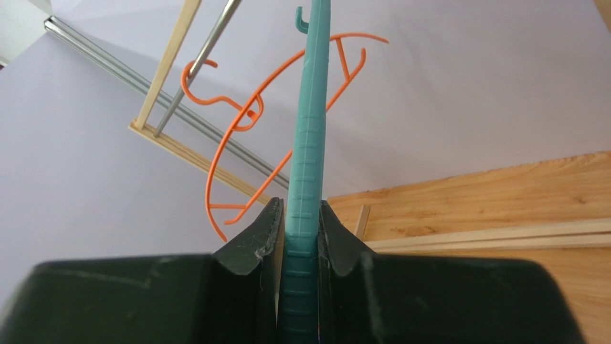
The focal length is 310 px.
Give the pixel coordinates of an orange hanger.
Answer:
(247, 113)

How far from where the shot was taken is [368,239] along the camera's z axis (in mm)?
809

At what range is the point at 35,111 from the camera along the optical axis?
0.727 metres

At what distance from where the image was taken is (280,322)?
3.63 inches

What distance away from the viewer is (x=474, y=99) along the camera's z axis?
50.3 cm

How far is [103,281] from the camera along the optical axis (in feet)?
0.108

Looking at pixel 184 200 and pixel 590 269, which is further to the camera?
pixel 184 200

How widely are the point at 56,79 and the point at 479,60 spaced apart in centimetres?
92.8

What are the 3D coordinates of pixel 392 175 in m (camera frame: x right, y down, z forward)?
(0.237, 0.012, 0.801)

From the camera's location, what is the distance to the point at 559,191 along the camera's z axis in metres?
0.506

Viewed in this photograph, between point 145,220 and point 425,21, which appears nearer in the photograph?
point 425,21

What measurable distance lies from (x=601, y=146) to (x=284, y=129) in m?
0.620

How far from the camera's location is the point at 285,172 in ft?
3.439

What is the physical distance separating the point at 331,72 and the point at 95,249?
707mm

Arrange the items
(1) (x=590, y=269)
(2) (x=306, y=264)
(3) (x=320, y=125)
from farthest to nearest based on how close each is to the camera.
(1) (x=590, y=269) > (3) (x=320, y=125) > (2) (x=306, y=264)

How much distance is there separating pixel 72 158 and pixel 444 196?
2.943ft

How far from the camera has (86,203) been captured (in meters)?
0.759

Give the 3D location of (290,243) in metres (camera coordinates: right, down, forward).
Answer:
(-0.004, 0.024, 0.103)

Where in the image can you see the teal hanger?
[312, 143]
